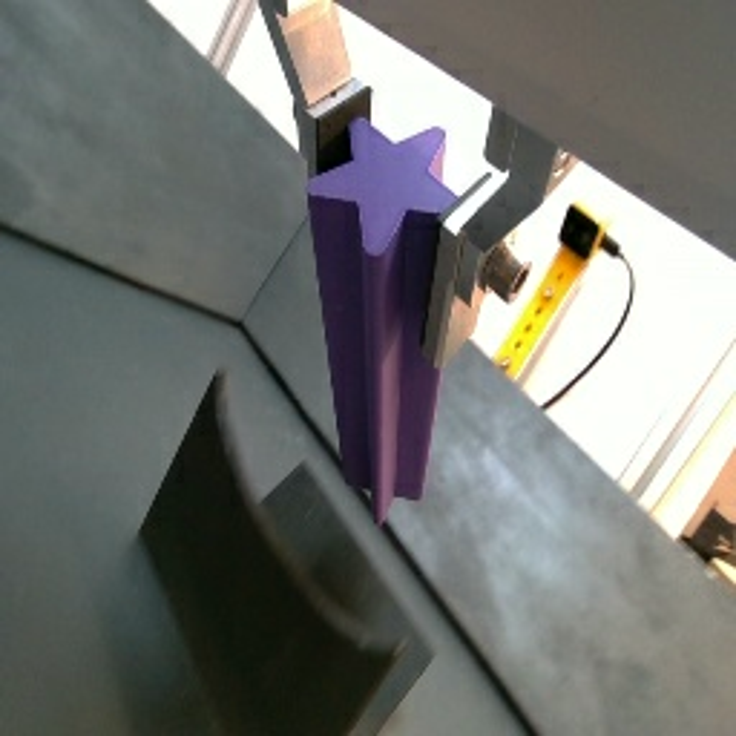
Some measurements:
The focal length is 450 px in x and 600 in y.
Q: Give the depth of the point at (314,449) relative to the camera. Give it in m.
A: 0.429 meters
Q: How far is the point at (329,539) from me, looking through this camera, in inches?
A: 10.7 inches
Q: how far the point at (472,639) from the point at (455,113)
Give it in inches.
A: 22.3 inches
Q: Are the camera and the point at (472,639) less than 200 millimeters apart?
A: no
